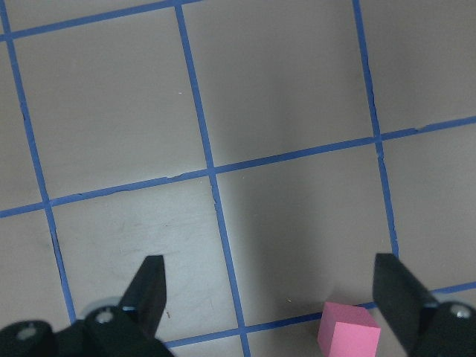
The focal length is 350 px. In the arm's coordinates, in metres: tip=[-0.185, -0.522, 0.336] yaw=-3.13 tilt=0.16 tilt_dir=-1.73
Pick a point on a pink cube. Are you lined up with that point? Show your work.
Pink cube: pixel (349, 332)
Spot straight below the gripper: (251, 193)
Offset right in the image: about 0.124 m
Offset up in the image: about -0.177 m
Image right, in the arm's axes = (cos(yaw), sin(yaw)) = (cos(-3.13), sin(-3.13)) = (-1.000, -0.012)
Image up, in the arm's axes = (-sin(yaw), cos(yaw)) = (0.012, -1.000)
Move = offset right * image right + offset up * image up = 0.124 * (-1.000, -0.012) + (-0.177) * (0.012, -1.000) = (-0.126, 0.176) m
New position = tip + move = (-0.185, -0.522) + (-0.126, 0.176) = (-0.311, -0.346) m
Distance to move = sqrt((-0.126)^2 + 0.176^2) = 0.216 m
Lined up (within 0.02 m)? 0.216 >= 0.02, so no
